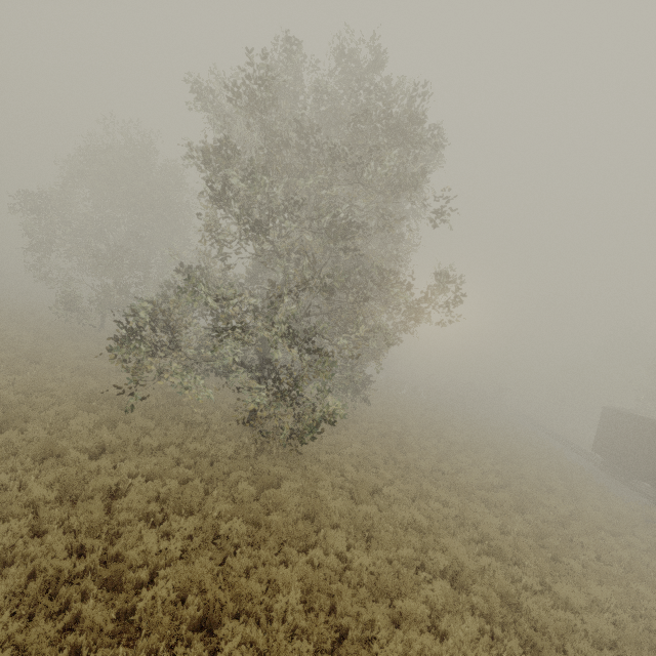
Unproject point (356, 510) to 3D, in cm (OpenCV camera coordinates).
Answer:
(87, 562, 1007)

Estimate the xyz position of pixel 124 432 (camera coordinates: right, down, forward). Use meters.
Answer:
(-6.79, 3.47, 10.95)

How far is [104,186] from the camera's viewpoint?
24.2 meters

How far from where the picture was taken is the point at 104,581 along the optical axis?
6027 millimetres

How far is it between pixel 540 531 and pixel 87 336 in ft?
97.7

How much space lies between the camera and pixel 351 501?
33.1 feet

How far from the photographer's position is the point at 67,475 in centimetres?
779

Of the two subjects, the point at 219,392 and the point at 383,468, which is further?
the point at 219,392

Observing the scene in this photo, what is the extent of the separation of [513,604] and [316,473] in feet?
20.8

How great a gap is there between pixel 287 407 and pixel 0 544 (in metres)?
7.09

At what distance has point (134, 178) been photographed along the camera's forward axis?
25.5m

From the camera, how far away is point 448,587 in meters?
7.27

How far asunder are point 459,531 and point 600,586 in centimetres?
365

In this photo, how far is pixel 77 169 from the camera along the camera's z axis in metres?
26.5

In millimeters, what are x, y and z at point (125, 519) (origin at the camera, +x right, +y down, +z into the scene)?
(-4547, 4294, 7367)

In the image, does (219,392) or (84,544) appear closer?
(84,544)

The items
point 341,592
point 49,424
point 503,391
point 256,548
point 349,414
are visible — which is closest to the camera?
point 341,592

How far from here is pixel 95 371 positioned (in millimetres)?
16328

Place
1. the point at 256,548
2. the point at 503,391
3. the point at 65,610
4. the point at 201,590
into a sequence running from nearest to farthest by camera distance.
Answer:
the point at 65,610
the point at 201,590
the point at 256,548
the point at 503,391

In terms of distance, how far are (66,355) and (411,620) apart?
2008cm

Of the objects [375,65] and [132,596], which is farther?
[375,65]

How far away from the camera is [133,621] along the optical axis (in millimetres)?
5465

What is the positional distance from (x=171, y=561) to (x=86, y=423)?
21.1 ft
